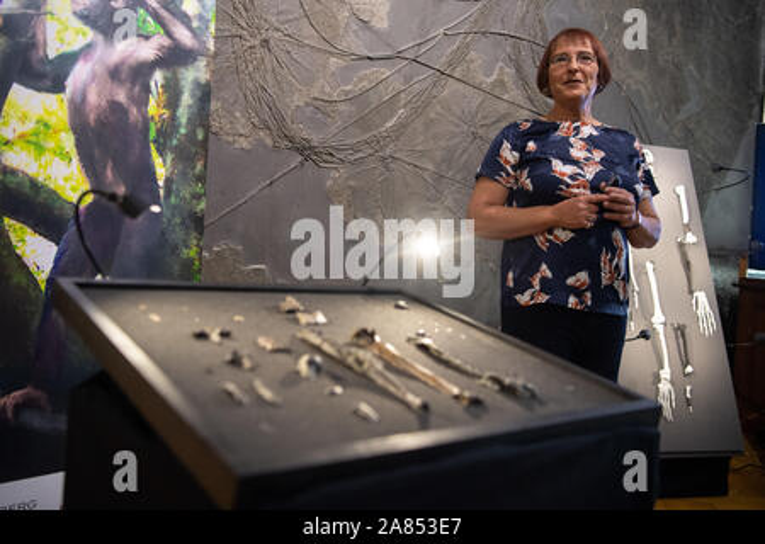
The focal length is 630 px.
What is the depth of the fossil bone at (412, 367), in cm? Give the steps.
Edge pixels: (355, 331), (474, 405)
Actual size parallel to the image plane ≈ 24.2 cm
Size in the image = √((474 − 355)² + (405 − 331)²) = 140 px
Distance = focal length × actual size / size in the image = 630 × 24.2 / 140 = 108.9 cm
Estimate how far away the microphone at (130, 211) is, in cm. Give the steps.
Edge pixels: (159, 204), (96, 277)
Actual size parallel to the image plane ≈ 18.1 cm
Size in the image = √((159 − 96)² + (277 − 204)²) = 96 px
Distance = focal length × actual size / size in the image = 630 × 18.1 / 96 = 118.8 cm
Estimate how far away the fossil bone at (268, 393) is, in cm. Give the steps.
Edge pixels: (253, 379), (279, 404)
Actual size parallel to the image plane ≈ 5.1 cm
Size in the image = √((279 − 253)² + (404 − 379)²) = 36 px
Distance = focal length × actual size / size in the image = 630 × 5.1 / 36 = 89.2 cm
